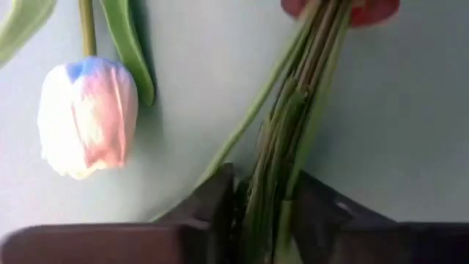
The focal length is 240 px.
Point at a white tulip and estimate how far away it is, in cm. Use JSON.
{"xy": [89, 105], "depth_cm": 8.6}
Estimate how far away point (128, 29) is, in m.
0.10
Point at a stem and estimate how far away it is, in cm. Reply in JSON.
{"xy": [90, 50], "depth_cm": 10.2}
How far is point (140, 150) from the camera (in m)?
0.11
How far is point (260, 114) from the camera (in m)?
0.10
